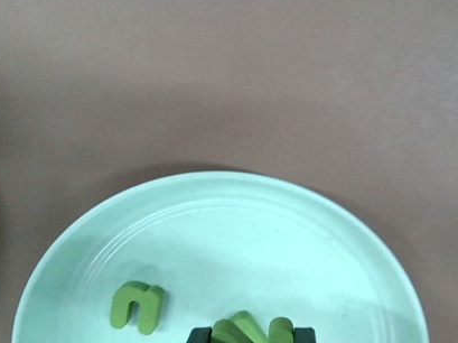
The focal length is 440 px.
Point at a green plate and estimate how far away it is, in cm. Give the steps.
Location: (230, 241)
Opposite edges: (22, 297), (408, 278)
Span in the image = sqrt((408 - 22)^2 + (297 - 278)^2) = 386 px
Physical span: about 17.9 cm
Depth = focal length * physical span / span in the image = 440 * 17.9 / 386 = 20.4 cm
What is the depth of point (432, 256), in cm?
22.7
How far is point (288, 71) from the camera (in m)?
0.21
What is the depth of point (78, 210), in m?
0.22
